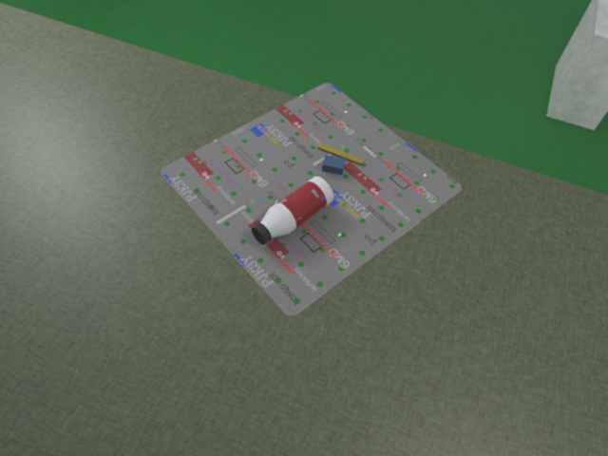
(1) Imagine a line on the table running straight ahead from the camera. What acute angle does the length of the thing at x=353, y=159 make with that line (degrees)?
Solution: 68
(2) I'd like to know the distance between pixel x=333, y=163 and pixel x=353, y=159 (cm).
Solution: 4.4
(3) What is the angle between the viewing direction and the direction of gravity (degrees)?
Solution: 35
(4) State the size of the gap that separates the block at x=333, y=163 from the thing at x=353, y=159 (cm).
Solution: 1.2
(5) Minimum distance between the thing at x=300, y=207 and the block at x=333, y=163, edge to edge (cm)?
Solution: 4.6
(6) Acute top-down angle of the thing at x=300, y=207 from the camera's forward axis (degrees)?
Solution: 43
